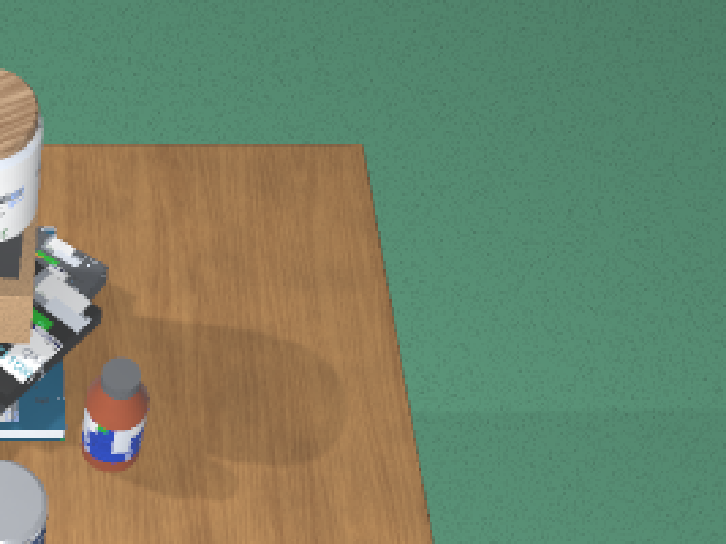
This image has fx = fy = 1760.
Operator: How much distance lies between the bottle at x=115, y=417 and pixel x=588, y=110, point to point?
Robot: It comes to 4.5 feet.
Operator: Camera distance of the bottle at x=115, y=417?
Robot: Depth: 4.4 feet.
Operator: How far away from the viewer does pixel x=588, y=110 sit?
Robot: It's about 8.4 feet away.
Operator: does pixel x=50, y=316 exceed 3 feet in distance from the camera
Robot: yes
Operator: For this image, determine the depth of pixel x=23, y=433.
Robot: Approximately 4.5 feet.
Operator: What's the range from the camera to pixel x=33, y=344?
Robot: 4.5 feet.
